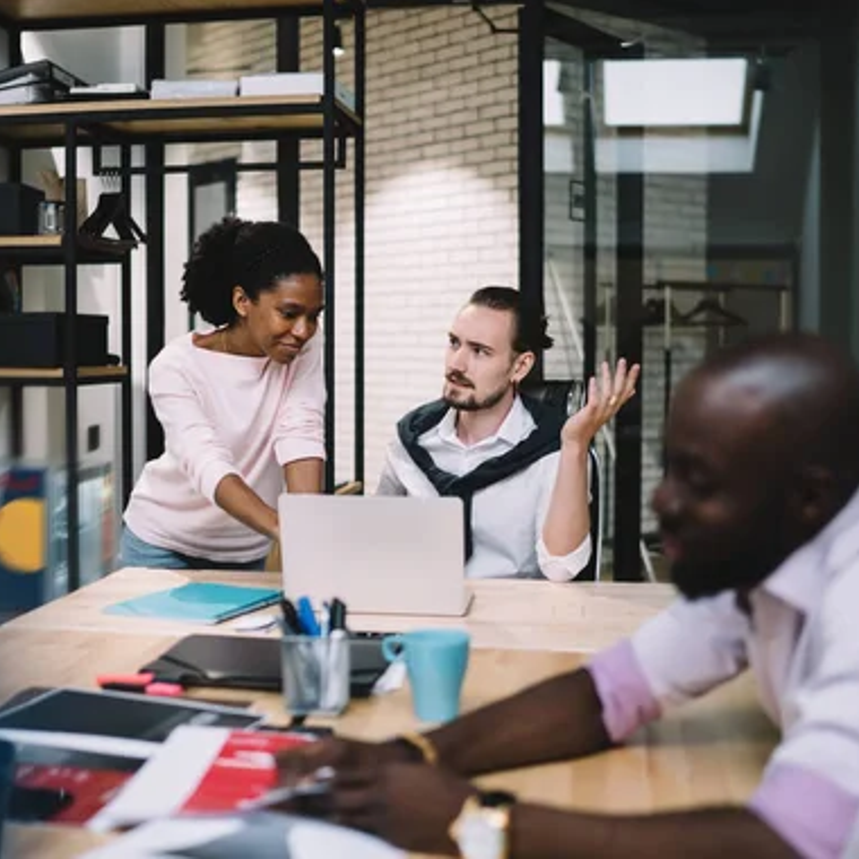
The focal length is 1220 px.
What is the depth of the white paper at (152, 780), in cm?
105.8
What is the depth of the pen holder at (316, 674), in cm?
129.7
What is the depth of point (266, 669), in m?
1.46
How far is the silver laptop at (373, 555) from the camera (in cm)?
172.6
